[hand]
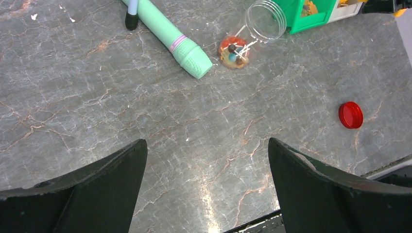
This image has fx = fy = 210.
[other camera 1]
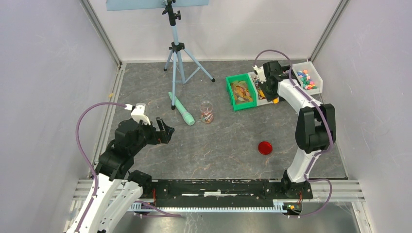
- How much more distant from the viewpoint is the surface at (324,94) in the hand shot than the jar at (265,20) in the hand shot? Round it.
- about 0.17 m
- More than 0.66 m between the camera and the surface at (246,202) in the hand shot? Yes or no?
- no
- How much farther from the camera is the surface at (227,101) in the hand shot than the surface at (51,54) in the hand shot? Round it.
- about 0.09 m
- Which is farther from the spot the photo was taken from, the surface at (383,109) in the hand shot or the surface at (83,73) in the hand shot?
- the surface at (383,109) in the hand shot
